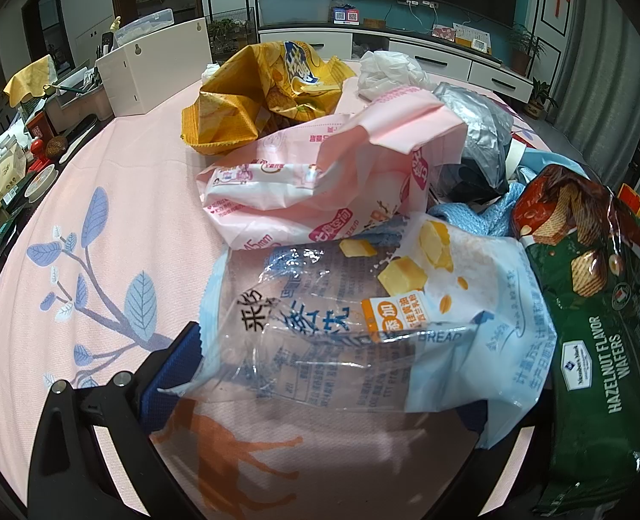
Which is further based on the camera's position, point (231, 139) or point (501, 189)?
point (231, 139)

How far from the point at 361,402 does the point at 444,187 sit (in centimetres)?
11.0

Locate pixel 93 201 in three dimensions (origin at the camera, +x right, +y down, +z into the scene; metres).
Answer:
(-0.202, -0.050, 0.165)

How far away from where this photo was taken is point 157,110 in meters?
0.27

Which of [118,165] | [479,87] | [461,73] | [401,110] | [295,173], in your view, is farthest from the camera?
[461,73]

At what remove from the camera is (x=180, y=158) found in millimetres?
192

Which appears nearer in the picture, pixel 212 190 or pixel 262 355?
pixel 262 355

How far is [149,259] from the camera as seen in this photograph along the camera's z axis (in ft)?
0.44

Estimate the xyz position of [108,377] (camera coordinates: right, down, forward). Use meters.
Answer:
(-0.108, 0.062, 0.091)

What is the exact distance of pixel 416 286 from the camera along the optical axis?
86 mm

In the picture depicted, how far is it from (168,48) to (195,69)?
3.08 inches

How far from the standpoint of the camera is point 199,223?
14.9cm

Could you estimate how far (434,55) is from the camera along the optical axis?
1195mm

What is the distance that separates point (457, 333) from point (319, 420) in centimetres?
6.4

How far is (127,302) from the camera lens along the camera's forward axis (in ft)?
0.38

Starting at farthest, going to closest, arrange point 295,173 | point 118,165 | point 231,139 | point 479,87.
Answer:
1. point 479,87
2. point 118,165
3. point 231,139
4. point 295,173

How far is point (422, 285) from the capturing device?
85 mm

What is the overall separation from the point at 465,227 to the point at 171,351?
0.432 feet

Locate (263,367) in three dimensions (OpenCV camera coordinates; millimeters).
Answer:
(-20, 38, 86)

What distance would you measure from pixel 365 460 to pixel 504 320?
7.4cm

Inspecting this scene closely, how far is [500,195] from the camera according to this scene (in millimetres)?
109

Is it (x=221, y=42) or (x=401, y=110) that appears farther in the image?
(x=221, y=42)

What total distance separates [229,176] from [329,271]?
0.06 meters
